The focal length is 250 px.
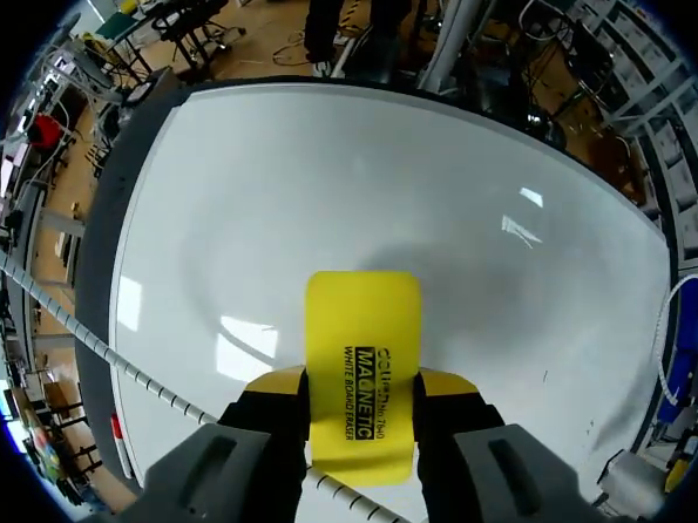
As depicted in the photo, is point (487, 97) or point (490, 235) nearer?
point (490, 235)

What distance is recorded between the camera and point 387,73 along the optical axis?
2.367 ft

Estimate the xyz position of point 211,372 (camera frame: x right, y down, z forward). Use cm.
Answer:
(-11.4, 9.0, 16.7)

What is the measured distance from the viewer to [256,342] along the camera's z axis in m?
0.17

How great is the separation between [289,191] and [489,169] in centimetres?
17.2

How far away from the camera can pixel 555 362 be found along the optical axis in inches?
6.12

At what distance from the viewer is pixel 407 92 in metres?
0.20

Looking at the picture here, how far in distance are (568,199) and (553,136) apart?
1482 mm

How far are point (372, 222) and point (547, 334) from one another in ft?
0.61

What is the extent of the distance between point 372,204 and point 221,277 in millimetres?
130

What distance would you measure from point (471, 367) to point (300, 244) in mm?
160

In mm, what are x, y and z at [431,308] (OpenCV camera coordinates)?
(59, 34, 168)

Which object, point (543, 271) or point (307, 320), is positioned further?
point (543, 271)

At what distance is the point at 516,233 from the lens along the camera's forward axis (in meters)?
0.17

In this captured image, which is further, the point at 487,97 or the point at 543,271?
the point at 487,97

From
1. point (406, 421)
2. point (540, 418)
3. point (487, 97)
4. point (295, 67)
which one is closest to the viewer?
point (406, 421)

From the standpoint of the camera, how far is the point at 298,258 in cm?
17.6

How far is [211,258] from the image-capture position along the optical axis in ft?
0.59

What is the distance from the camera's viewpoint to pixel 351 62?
717 millimetres

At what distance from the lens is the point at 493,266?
0.560 ft

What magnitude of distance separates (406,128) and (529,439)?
22.2 cm

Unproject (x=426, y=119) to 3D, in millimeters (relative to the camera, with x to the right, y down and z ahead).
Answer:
(69, -130, 190)

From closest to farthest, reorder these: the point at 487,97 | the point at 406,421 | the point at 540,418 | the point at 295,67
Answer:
the point at 406,421
the point at 540,418
the point at 487,97
the point at 295,67
